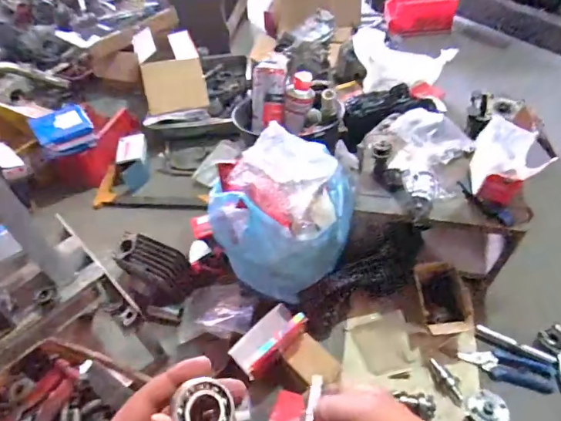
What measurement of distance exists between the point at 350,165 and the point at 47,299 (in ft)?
2.211

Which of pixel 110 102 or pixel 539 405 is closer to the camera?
pixel 539 405

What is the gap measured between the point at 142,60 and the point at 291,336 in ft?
2.958

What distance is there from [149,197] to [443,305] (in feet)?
2.611

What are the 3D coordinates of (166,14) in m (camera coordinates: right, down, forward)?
(-0.380, -0.652, 1.447)

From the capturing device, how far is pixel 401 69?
1130 mm

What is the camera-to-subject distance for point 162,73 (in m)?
1.242

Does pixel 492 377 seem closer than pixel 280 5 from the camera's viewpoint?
Yes

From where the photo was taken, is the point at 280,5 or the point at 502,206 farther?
the point at 280,5

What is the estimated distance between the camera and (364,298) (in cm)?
84.2

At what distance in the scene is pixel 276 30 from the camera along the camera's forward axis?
5.294 feet

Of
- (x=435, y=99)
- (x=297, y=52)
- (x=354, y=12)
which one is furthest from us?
(x=354, y=12)

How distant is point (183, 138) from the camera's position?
4.152 feet

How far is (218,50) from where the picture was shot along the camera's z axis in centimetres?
152.8

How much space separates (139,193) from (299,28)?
0.887m

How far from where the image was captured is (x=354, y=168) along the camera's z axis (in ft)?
3.346

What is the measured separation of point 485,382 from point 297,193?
457 mm

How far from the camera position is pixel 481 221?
2.336 feet

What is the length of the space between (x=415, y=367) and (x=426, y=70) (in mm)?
719

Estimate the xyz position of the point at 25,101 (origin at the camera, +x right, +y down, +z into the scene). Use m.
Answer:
(-0.843, -0.360, 1.437)

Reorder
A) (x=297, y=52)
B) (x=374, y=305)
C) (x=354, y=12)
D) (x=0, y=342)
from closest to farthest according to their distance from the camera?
(x=0, y=342) < (x=374, y=305) < (x=297, y=52) < (x=354, y=12)

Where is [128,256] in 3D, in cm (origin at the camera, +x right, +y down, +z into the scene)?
(-30.2, 9.1, 86.3)

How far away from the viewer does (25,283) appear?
2.381 ft
